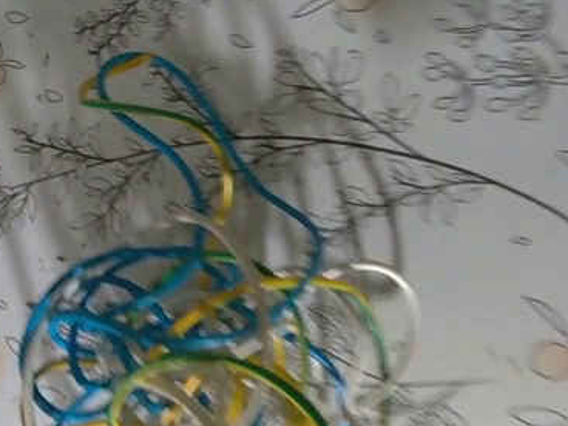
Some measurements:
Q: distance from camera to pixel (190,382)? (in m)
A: 0.122 m.
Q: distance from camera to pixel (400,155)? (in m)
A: 0.134 m.
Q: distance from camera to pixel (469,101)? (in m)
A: 0.131 m.
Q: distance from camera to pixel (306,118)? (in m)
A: 0.138 m.
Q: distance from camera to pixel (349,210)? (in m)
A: 0.135 m.
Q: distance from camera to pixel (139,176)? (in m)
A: 0.146 m.
